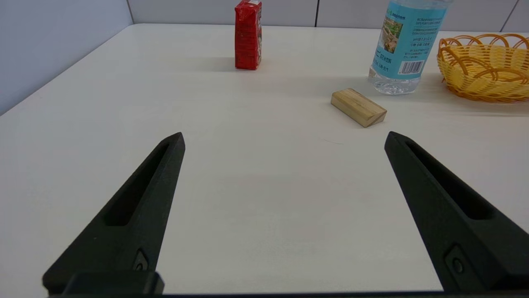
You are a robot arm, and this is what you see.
Going straight from the bottle seen at x=414, y=18 to the wooden block seen at x=351, y=102 covers 11 centimeters.
The span of the wooden block along its longest direction is 7 centimeters.
The basket appears at a camera distance of 32 centimeters.
